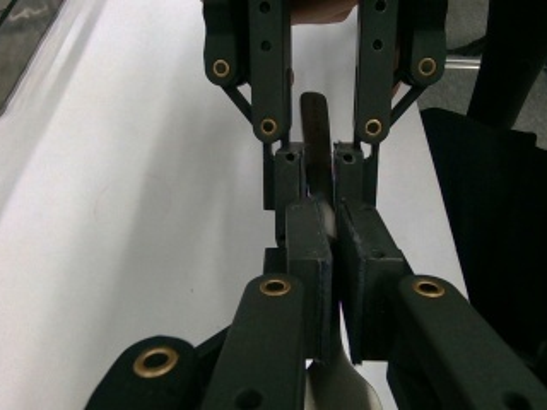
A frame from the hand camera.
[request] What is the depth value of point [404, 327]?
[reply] Approximately 0.064 m.
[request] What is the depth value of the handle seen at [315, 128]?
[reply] Approximately 0.126 m.
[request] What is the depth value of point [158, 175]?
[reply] Approximately 0.213 m.
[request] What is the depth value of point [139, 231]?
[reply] Approximately 0.194 m.
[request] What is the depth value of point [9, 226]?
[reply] Approximately 0.197 m.
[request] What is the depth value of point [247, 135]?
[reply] Approximately 0.227 m.
